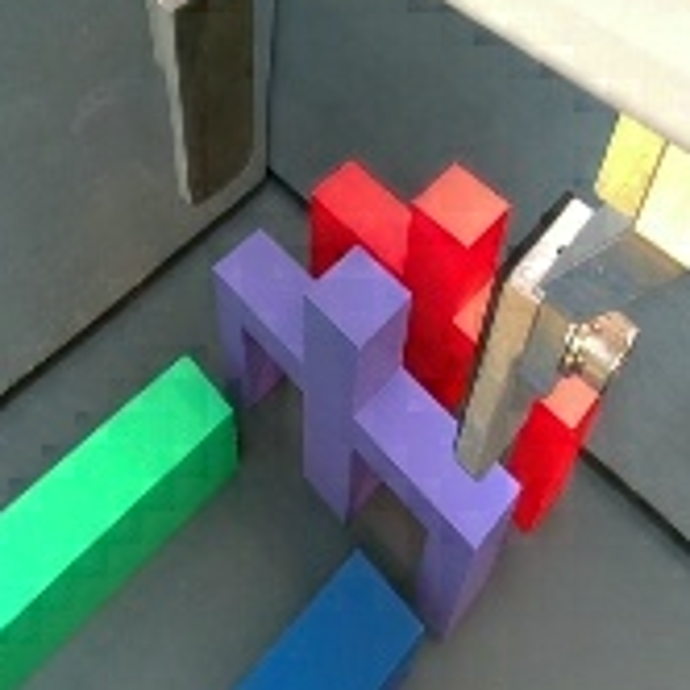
**How far is pixel (679, 546) located from pixel (351, 18) (centimetres)? Return JSON.**
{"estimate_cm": 26.5}

**I want the one farther from the camera, pixel (247, 93) or pixel (679, 546). Return JSON.**
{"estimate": "pixel (679, 546)"}

**Guess how far pixel (642, 313) is from the lens. In centimetres, please. Return JSON.**
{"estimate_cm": 31.8}

**Work out how far pixel (184, 85) is from pixel (367, 164). In centimetres, please. Return JSON.**
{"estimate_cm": 26.1}

**Give me the range from the camera to pixel (184, 85). In centimetres, please. Return JSON.**
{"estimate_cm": 13.6}

